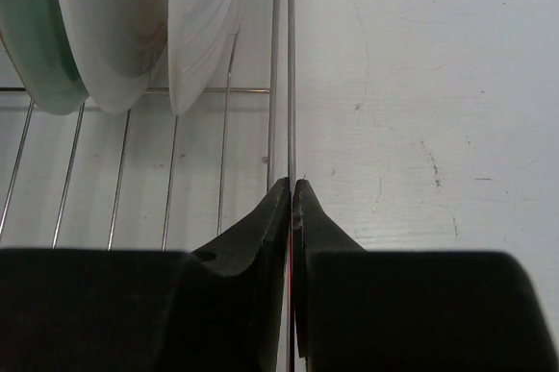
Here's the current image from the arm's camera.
**Question:** Is it at most 200 mm in a straight line from the gripper's fingertips to the dish rack at (99,180)? True or false?
**Answer:** True.

**Question:** The camera is staying still. Which way should the white plate at (190,40) move so it's centred from side to side in the photo?
**Answer:** Right.

**Question:** Which side is the white plate at (190,40) on compared to the green plate at (33,52) in the image, right or left?
**Answer:** Right.

**Question:** In the wrist camera image, which vertical direction is the white plate at (190,40) from the dish rack at (99,180)? Reply with down or up.
**Answer:** Up.

**Question:** If the dish rack at (99,180) is the reference, is the green plate at (33,52) farther from the camera or closer?
**Answer:** Closer.

**Question:** For the white plate at (190,40) to reach the dish rack at (99,180), which depth direction relative to the camera is needed: farther or closer?
**Answer:** Farther.

**Question:** Which direction on screen, down or up, brings the green plate at (33,52) to the dish rack at (99,180)?
**Answer:** Down.

